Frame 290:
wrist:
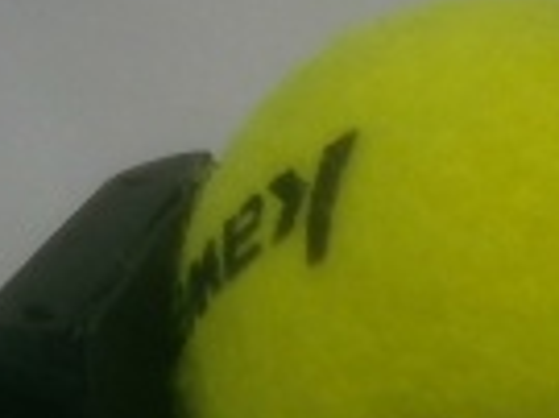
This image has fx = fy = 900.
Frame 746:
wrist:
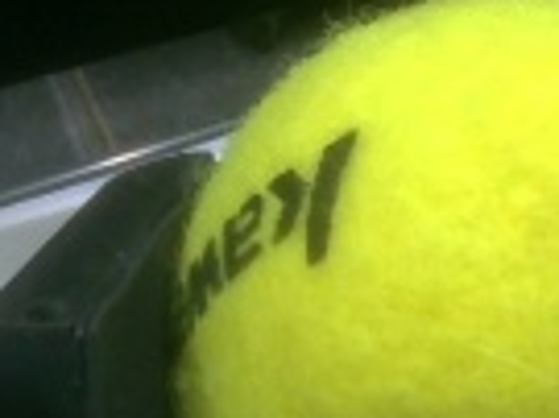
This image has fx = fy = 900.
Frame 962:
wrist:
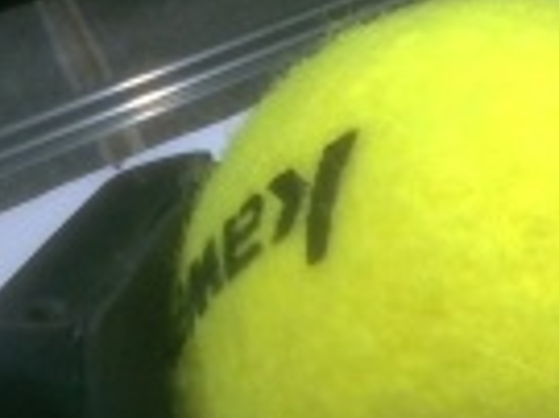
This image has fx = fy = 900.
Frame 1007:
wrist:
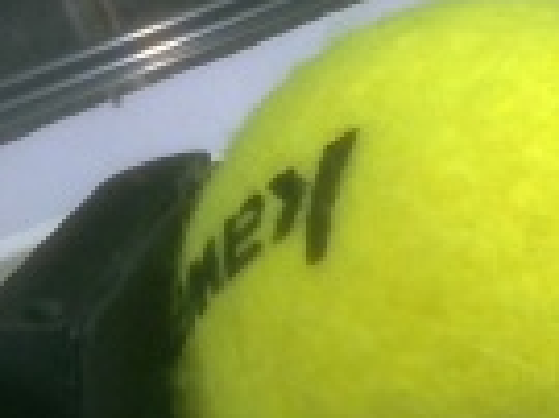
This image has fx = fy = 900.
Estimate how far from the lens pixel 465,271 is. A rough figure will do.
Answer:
5cm
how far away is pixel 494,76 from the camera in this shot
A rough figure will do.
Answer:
6cm
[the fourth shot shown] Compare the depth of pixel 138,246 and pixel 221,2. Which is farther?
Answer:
pixel 221,2
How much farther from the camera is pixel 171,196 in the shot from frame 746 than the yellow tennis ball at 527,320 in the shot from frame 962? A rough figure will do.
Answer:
3cm
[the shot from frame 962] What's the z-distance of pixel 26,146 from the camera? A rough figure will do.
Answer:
120cm
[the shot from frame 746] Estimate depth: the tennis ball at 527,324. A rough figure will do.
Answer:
5cm
